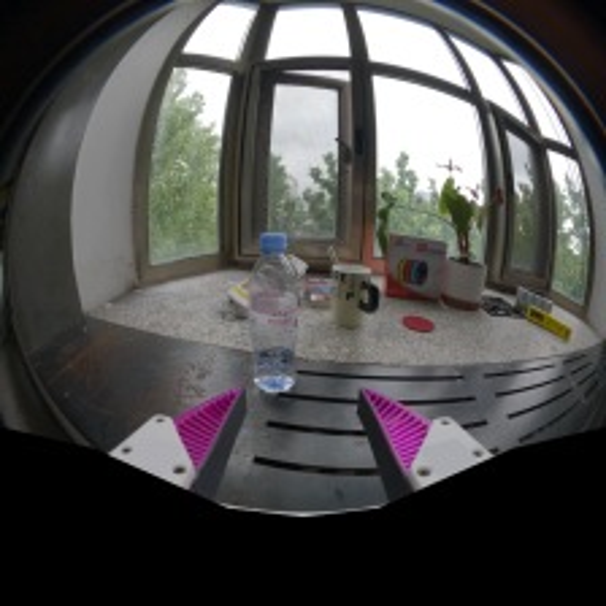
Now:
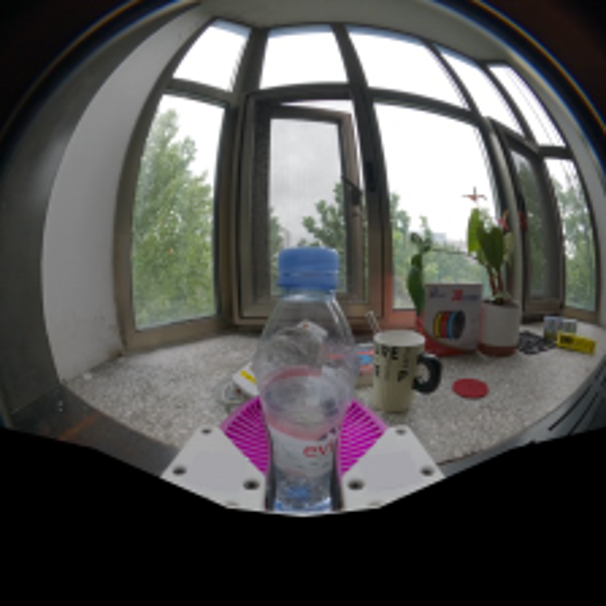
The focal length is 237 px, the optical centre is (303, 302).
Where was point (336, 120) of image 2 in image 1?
[337, 87]
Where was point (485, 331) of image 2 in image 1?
[448, 284]
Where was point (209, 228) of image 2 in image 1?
[216, 176]
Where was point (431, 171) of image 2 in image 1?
[421, 140]
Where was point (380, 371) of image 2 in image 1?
[334, 292]
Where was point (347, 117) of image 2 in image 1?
[347, 86]
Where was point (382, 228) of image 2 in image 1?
[365, 186]
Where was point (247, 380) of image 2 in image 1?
[240, 295]
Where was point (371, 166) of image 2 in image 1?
[361, 132]
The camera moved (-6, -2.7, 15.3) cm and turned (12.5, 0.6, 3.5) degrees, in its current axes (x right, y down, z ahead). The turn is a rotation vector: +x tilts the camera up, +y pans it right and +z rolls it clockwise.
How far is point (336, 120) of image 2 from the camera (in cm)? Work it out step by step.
In image 1: (337, 87)
Lens distortion: too large to triangulate
Depth ≈ 84.3 cm
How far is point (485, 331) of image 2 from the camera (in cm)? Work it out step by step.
In image 1: (448, 284)
Lens distortion: too large to triangulate
Depth ≈ 54.1 cm
